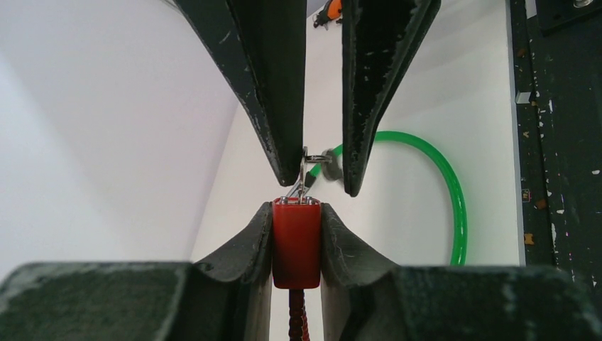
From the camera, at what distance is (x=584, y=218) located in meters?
0.230

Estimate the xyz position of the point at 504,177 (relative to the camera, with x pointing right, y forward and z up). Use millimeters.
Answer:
(189, 285, -6)

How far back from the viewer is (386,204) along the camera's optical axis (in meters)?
0.374

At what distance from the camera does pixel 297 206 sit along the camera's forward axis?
108 millimetres

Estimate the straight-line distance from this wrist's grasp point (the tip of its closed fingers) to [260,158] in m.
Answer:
0.533

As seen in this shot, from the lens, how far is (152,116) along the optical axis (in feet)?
2.497

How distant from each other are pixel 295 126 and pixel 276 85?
2.3 centimetres

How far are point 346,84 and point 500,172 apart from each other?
27.5 centimetres

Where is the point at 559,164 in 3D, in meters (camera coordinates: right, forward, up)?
(0.215, 0.254, 0.006)

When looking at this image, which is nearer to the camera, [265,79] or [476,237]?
[265,79]

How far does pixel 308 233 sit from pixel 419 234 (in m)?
0.256

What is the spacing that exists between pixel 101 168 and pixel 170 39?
389 millimetres

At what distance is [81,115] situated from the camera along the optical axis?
661 millimetres

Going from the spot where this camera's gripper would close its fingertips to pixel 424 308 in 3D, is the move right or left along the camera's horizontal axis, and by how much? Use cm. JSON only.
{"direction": "right", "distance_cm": 1.6}

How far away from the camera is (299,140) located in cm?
11.9

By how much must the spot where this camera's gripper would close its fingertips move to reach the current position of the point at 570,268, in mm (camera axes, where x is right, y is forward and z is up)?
(202, 76, -55)

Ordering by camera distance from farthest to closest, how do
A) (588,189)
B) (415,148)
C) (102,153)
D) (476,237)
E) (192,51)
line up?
(192,51) → (102,153) → (415,148) → (476,237) → (588,189)

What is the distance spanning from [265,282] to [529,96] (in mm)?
331

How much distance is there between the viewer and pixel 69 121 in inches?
25.40

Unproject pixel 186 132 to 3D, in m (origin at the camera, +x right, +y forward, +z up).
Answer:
(-0.312, 0.812, 0.103)

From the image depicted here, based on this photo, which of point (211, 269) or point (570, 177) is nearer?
point (211, 269)

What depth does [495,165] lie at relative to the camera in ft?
0.966

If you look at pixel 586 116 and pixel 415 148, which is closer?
pixel 586 116

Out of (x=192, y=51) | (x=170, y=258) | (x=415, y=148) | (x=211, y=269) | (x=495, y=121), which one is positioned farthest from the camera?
(x=192, y=51)

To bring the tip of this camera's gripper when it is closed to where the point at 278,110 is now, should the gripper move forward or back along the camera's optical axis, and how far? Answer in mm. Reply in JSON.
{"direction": "back", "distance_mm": 51}

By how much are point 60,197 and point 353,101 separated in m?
0.742

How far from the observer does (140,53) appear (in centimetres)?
76.3
